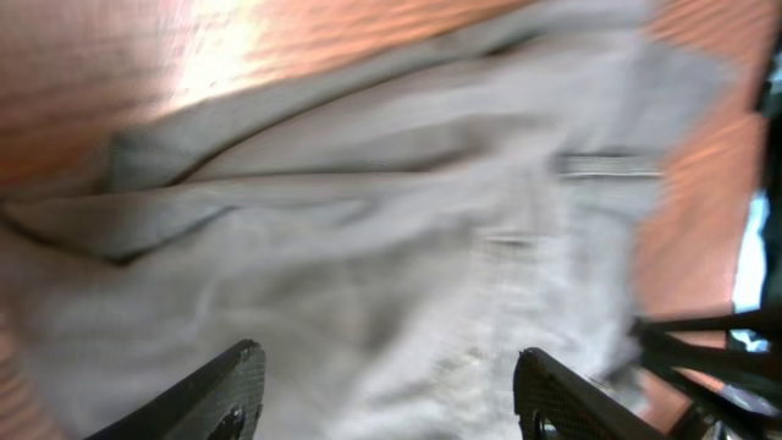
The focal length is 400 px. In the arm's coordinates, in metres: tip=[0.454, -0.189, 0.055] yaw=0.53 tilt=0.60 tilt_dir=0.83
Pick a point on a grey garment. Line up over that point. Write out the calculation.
Grey garment: at (373, 215)
Where the gripper would land: (298, 273)
Gap right in the image ≈ 0.031 m
Gap up in the image ≈ 0.017 m
Image right, in the arm's axes = (cos(yaw), sin(yaw)) = (cos(0.53), sin(0.53)) = (0.863, 0.506)
Image up, in the arm's axes = (-sin(yaw), cos(yaw)) = (-0.506, 0.863)
Move = gap right × image right + gap up × image up = 0.031 × (0.863, 0.506) + 0.017 × (-0.506, 0.863) = (0.018, 0.030) m
Target = tip + move = (0.454, -0.189) + (0.018, 0.030) = (0.472, -0.159) m
Distance to move = √(0.018² + 0.030²) = 0.035 m
Lined up before the move (within 0.02 m)? 0.035 ≥ 0.02, so no
